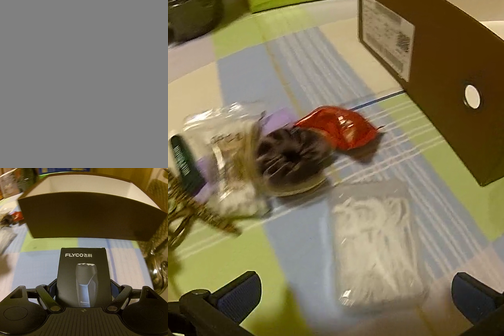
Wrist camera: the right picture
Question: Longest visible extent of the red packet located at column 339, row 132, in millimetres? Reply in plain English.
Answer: The true length of the red packet located at column 339, row 132, not its pixel size, is 51 mm.

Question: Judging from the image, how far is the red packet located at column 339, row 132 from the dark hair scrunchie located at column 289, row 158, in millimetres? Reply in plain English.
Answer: Straight-line distance, the red packet located at column 339, row 132 to the dark hair scrunchie located at column 289, row 158: 43 mm.

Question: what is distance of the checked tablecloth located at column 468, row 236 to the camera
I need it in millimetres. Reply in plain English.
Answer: From the viewpoint of this photo, the checked tablecloth located at column 468, row 236 is 203 mm away.

